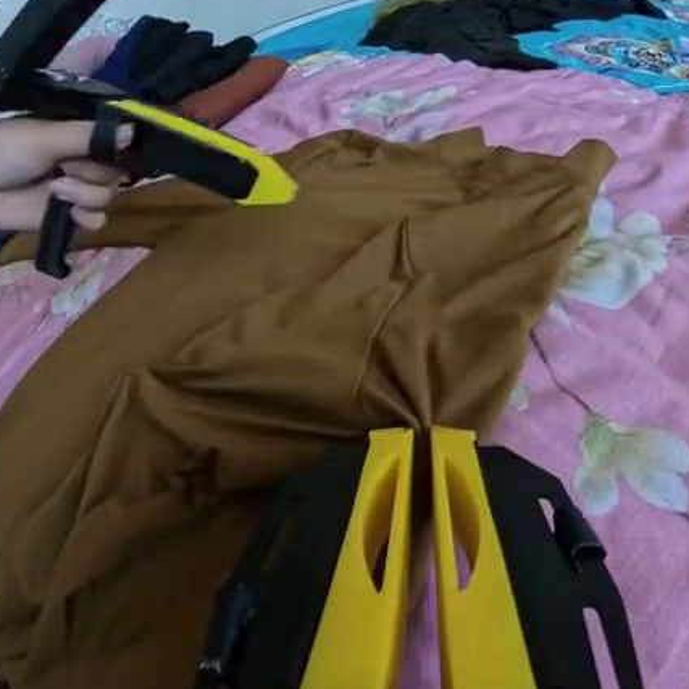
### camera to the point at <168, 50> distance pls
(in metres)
0.688 m.

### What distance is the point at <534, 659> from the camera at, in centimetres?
5.3 cm.

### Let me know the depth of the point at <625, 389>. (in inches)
7.9 in.

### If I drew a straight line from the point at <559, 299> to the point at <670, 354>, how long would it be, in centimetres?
7.5 cm.

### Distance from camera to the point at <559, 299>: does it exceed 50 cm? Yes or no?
No.

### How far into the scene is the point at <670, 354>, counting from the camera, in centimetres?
20.8 cm.

